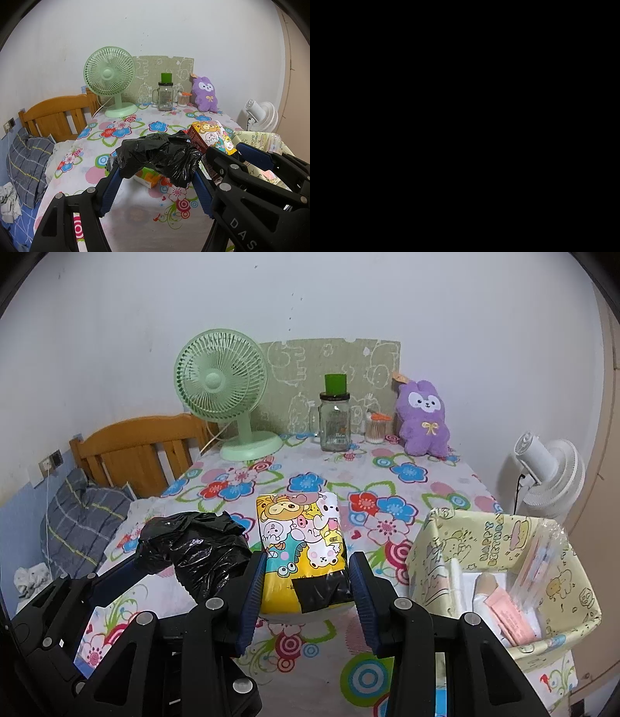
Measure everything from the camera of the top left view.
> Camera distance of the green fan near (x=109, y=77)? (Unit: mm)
391 millimeters
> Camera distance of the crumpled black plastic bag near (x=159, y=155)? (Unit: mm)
101 millimeters
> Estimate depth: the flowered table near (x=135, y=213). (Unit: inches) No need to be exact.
7 inches
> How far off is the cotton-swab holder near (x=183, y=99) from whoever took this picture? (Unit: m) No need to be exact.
0.62 meters
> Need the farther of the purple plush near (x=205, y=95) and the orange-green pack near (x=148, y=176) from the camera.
the purple plush
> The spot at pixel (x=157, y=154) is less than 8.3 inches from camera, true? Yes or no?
yes
